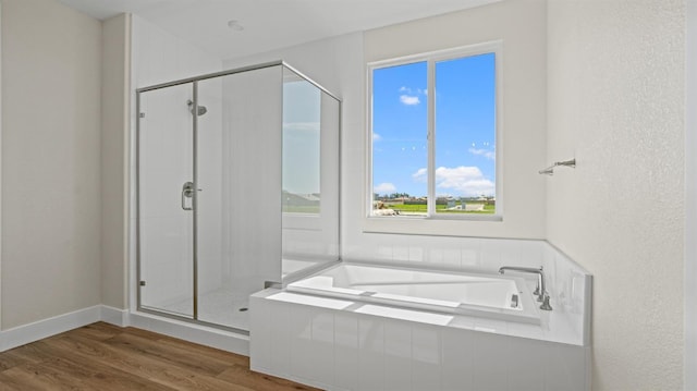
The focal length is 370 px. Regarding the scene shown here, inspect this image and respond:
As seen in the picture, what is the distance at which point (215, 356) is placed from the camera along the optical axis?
2348mm

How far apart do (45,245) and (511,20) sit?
372cm

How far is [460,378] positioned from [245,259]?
5.48 ft

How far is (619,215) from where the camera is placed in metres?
1.21

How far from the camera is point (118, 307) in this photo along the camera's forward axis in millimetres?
2889

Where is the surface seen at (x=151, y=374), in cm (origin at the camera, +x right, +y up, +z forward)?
(-114, -103, 212)

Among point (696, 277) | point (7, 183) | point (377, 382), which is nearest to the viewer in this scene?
point (696, 277)

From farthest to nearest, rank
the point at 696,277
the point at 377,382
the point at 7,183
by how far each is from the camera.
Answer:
the point at 7,183, the point at 377,382, the point at 696,277

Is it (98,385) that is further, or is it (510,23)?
(510,23)

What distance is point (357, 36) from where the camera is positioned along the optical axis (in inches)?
122

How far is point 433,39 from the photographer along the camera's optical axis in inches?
113

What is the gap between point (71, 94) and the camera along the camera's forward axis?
2.79 metres

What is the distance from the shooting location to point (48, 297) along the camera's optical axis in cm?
264

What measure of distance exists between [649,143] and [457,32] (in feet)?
6.82

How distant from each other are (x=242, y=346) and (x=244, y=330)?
106 millimetres

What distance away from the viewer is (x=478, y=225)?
274 centimetres

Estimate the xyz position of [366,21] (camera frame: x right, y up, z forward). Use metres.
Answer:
(0.14, 1.39, 2.92)

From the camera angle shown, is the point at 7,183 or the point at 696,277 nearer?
the point at 696,277

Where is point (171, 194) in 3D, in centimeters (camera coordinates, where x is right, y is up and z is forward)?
(-141, 1, 291)

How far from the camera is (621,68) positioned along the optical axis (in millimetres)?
1210

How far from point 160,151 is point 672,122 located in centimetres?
309

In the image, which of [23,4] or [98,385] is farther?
[23,4]

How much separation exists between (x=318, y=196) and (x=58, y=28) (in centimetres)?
227
